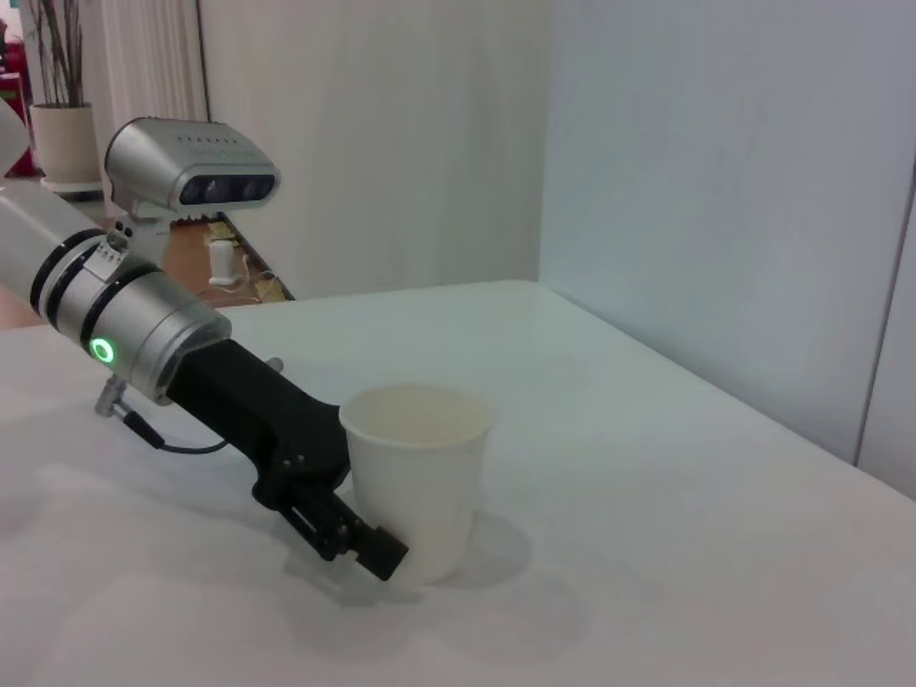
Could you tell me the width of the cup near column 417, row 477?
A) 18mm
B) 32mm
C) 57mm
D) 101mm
C) 57mm
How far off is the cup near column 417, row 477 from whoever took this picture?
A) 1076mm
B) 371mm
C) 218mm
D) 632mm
B) 371mm
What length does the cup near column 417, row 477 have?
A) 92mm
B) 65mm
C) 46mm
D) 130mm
A) 92mm
